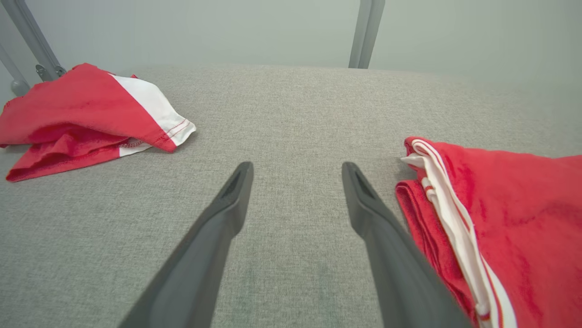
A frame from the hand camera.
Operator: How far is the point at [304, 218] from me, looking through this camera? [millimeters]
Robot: 169 millimeters.
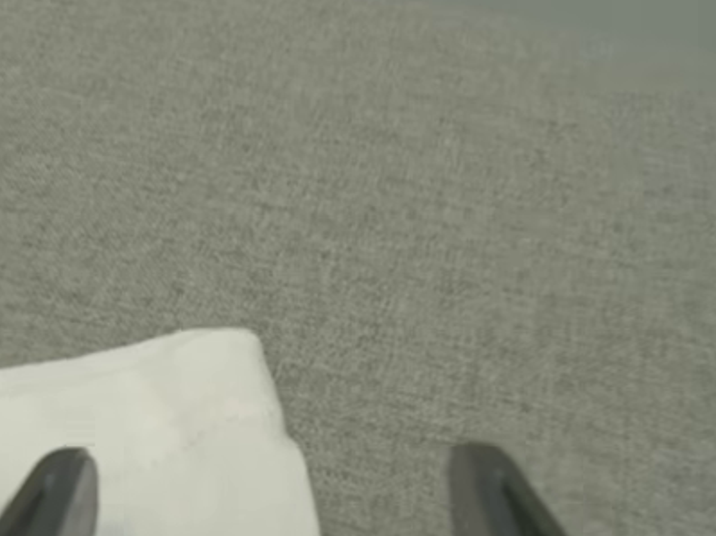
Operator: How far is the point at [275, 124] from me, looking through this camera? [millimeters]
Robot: 168 millimeters.
